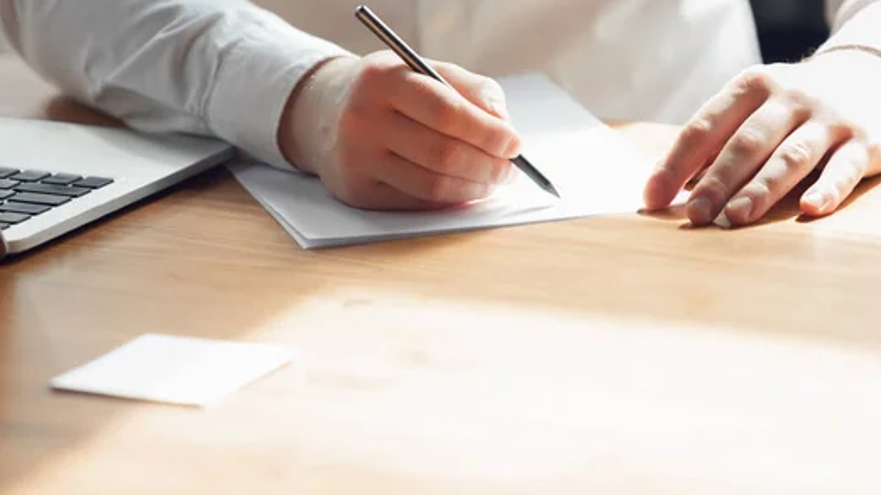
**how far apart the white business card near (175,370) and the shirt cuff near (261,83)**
12.3 inches

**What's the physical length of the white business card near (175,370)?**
4.1 inches

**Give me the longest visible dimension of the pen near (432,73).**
5.7 inches

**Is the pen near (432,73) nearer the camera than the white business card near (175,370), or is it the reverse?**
the white business card

